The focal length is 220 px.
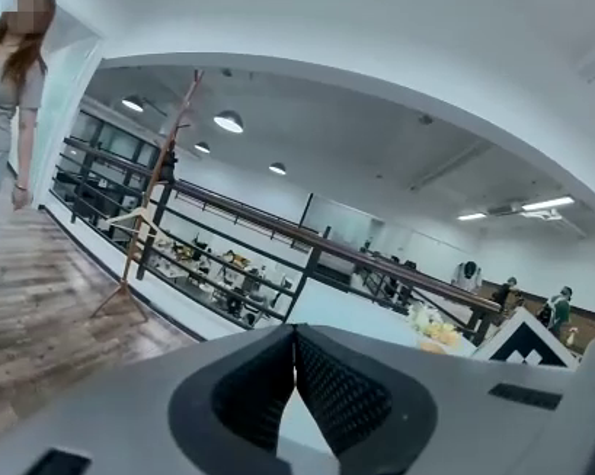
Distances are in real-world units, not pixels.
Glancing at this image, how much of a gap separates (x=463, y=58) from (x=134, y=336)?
2979mm

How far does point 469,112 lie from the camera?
3.702 feet

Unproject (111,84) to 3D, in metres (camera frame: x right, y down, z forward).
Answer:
(-4.391, -3.523, 3.482)

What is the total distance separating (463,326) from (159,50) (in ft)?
12.23

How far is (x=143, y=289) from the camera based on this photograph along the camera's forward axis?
152.2cm

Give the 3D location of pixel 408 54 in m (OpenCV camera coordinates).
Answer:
(0.808, -1.298, 1.180)

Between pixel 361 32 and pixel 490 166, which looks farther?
pixel 490 166

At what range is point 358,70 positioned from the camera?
1245mm

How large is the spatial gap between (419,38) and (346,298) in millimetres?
1925

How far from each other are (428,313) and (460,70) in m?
1.67

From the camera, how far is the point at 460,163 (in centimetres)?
370.5

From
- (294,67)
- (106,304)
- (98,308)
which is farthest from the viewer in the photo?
(294,67)

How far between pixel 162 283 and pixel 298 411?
6.068ft

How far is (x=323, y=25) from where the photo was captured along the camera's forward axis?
1.27 m

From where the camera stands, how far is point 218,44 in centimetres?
142.4

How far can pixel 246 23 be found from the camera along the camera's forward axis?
1376mm

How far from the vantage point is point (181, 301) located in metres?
1.64

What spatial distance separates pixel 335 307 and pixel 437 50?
6.243ft

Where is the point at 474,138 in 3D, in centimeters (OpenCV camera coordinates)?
(311.6, -166.5, 301.7)

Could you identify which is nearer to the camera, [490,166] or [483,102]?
[483,102]

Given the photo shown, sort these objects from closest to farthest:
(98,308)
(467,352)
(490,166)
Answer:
(467,352), (98,308), (490,166)

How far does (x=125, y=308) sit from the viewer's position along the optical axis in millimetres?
1298

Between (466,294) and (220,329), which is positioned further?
(220,329)
